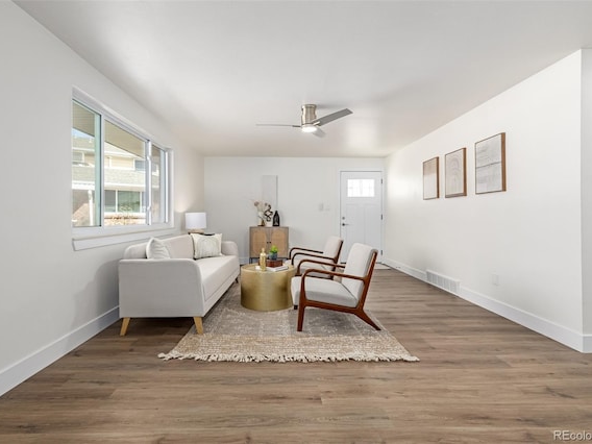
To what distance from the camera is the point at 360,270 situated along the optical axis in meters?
3.14

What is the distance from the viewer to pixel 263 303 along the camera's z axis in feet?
11.9

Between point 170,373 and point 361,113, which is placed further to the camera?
point 361,113

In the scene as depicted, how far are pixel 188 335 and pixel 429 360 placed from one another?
6.73 ft

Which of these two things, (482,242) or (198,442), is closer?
(198,442)

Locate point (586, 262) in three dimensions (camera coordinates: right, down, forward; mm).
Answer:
(2357, 326, 2673)

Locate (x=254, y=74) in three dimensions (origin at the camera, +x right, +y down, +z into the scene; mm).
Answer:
(-387, -1373, 2972)

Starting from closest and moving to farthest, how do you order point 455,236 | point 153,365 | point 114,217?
point 153,365
point 114,217
point 455,236

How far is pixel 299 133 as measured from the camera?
5.16m

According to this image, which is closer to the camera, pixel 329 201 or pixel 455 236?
pixel 455 236

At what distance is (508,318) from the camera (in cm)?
343

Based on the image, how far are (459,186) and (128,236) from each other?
417 centimetres

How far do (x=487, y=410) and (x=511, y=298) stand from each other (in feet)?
6.49

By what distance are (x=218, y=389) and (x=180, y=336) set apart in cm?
106

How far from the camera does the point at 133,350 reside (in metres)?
2.58

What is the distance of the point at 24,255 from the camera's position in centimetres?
207

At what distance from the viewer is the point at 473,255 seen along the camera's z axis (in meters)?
4.04

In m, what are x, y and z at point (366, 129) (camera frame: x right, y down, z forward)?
(1.07, -1.42, 4.96)

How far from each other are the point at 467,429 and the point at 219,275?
2699 millimetres

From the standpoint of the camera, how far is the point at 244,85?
323 centimetres

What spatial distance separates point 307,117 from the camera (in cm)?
384

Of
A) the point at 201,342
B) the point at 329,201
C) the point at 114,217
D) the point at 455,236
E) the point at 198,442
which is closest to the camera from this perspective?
the point at 198,442

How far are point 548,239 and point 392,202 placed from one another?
406 cm
